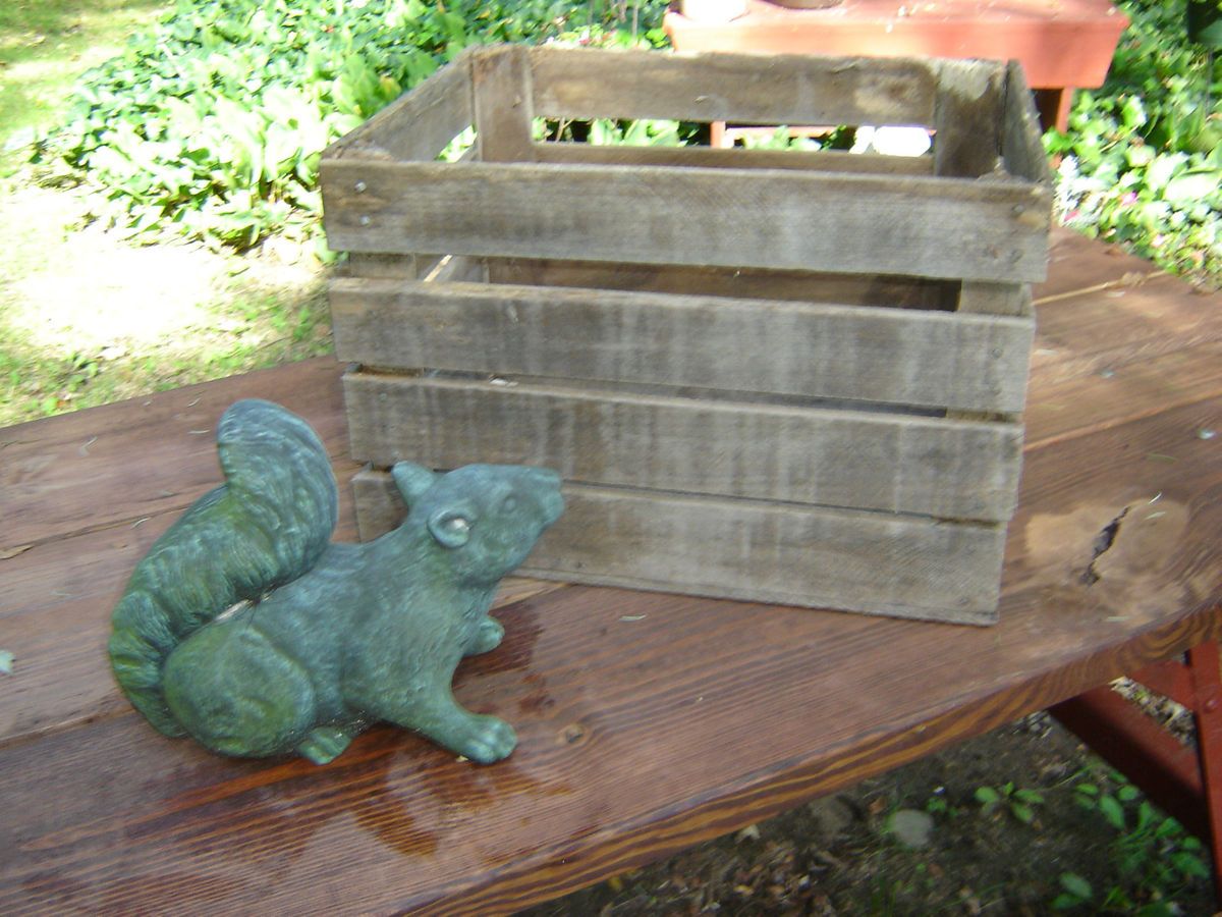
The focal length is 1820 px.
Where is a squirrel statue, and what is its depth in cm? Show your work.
Pixel: (323, 601)
Edge pixels: (110, 649), (557, 518)
Apparent span = √((557 − 110)² + (649 − 518)²) = 466 px
True span ≈ 25.3 cm
Depth = focal length × true span ÷ apparent span = 1820 × 25.3 ÷ 466 = 98.8 cm
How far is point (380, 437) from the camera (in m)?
1.135
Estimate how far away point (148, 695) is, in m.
0.994
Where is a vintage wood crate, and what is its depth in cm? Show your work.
Pixel: (708, 320)
Edge pixels: (331, 237), (1025, 384)
Apparent span = √((1025 − 331)² + (384 − 237)²) = 709 px
True span ≈ 42.7 cm
Depth = focal length × true span ÷ apparent span = 1820 × 42.7 ÷ 709 = 109.6 cm
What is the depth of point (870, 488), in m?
1.088
